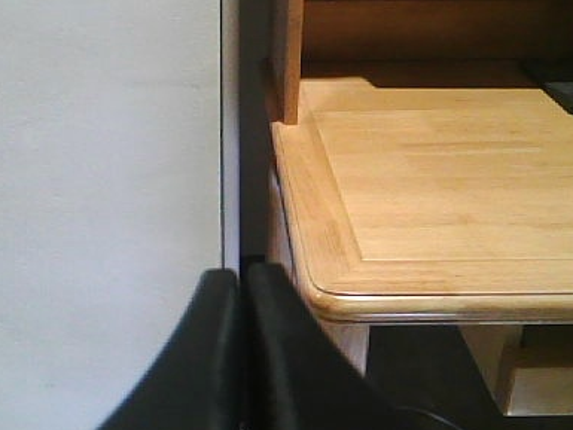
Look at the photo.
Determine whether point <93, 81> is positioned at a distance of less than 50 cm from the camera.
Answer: nope
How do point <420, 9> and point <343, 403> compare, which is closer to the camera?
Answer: point <343, 403>
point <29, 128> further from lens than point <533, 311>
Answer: yep
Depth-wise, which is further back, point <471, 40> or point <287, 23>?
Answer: point <471, 40>
